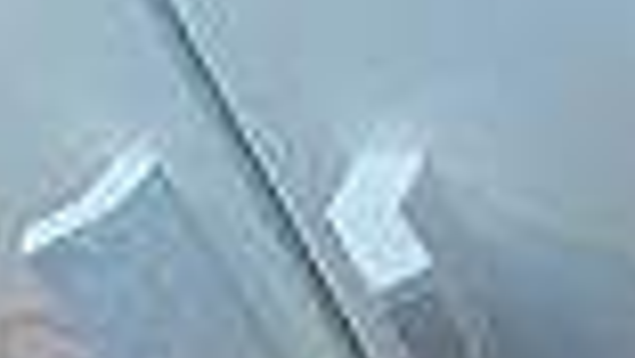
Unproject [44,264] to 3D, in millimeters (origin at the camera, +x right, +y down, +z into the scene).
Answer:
(-60, 19, 159)

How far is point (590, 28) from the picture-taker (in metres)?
0.097

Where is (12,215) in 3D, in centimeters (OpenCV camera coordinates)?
(-9.7, 1.1, 22.7)

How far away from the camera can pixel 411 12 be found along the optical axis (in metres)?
0.109

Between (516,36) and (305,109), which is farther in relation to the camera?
(305,109)

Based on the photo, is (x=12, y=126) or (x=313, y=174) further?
(x=12, y=126)

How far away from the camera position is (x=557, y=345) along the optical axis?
0.473 feet

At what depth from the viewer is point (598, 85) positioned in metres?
0.103

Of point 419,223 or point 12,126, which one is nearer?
point 419,223

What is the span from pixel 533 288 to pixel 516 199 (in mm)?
23

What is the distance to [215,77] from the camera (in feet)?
0.457

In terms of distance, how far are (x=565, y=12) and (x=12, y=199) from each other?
0.180 metres

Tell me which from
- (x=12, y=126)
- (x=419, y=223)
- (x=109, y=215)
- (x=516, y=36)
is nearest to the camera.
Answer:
(x=516, y=36)

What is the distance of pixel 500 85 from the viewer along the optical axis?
11.0 cm

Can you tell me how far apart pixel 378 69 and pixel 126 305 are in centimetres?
8.9

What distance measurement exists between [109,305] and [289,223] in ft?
0.154

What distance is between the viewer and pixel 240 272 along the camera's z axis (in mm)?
181

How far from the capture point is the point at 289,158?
0.473ft

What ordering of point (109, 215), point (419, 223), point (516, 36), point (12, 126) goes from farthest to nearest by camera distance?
point (12, 126) → point (109, 215) → point (419, 223) → point (516, 36)

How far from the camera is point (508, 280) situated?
138 millimetres

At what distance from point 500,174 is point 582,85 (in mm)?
24

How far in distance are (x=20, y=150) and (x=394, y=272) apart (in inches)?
5.08

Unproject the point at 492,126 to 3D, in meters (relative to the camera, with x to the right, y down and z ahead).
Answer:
(0.029, -0.009, 0.116)
